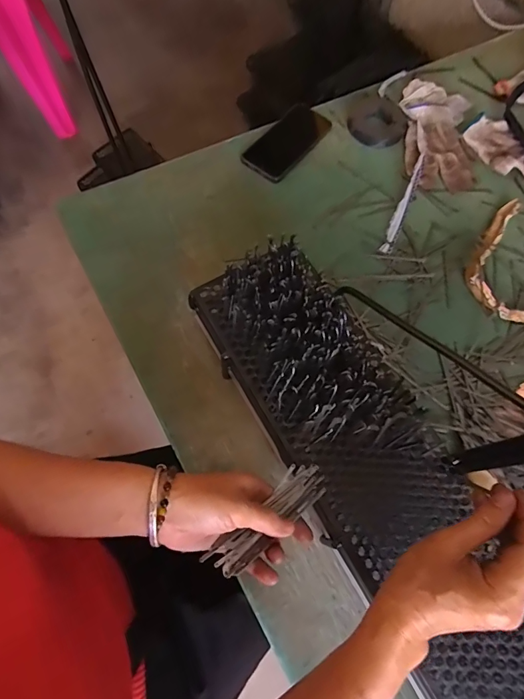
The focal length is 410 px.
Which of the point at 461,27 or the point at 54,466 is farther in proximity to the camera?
the point at 461,27

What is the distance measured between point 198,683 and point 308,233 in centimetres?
56.6

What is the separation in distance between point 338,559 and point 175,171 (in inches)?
22.91

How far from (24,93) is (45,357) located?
88.9 cm

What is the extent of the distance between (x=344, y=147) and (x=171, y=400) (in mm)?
503

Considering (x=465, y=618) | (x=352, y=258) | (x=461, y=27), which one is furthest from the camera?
(x=461, y=27)

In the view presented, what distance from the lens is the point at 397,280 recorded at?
0.59 metres

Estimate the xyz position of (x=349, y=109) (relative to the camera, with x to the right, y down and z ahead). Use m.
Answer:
(0.157, -0.429, 0.726)

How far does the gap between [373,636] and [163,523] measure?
171mm

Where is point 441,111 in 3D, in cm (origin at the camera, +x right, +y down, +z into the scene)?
(31.2, -41.5, 70.7)

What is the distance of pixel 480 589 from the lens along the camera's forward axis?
26.4 cm

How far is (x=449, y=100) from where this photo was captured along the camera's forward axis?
28.80 inches

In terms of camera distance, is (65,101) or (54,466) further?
(65,101)

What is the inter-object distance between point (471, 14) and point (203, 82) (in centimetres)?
104.6

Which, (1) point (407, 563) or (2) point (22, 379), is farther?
(2) point (22, 379)

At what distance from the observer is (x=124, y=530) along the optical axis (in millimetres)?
324

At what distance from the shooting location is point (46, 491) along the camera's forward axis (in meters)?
0.31

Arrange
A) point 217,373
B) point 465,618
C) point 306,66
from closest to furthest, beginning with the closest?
point 465,618
point 217,373
point 306,66

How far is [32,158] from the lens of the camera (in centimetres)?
138.8

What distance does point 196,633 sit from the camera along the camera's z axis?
1.496 feet

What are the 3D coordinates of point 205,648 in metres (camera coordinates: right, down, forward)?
(-0.061, 0.327, 0.445)

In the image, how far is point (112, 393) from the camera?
44.37 inches

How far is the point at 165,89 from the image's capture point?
1.64 metres
